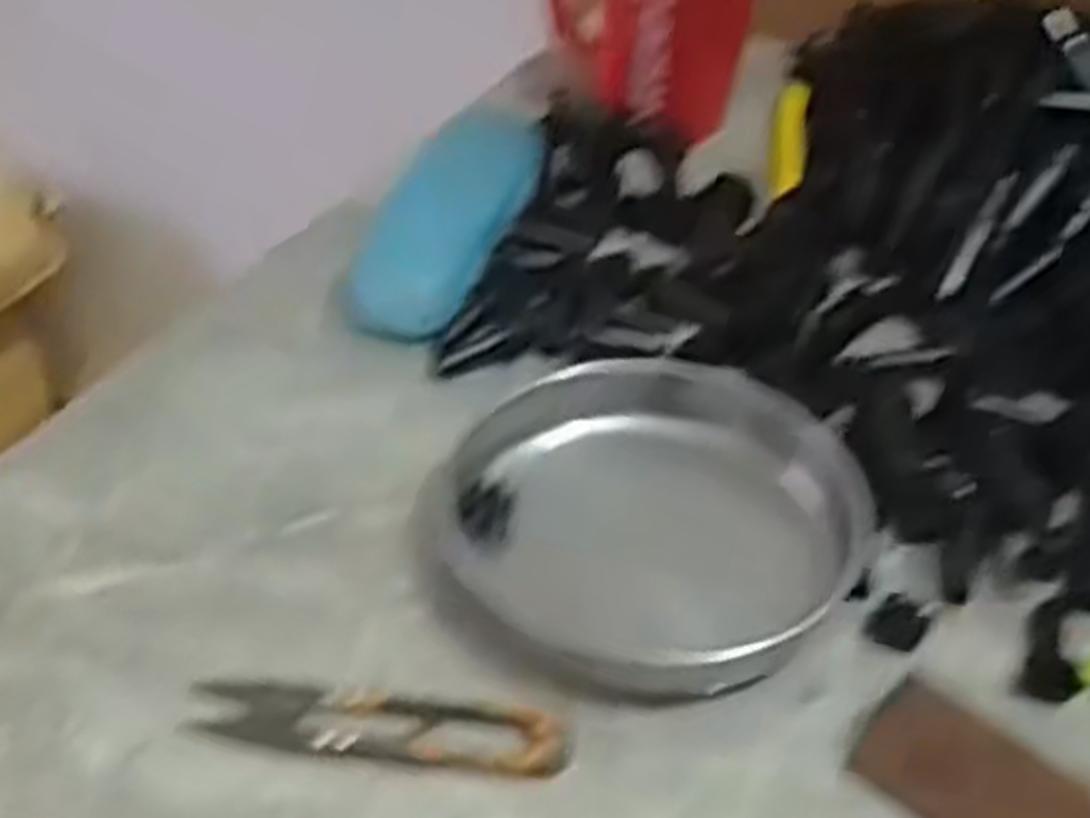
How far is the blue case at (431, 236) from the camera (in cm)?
58.9
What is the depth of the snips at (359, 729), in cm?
40.7
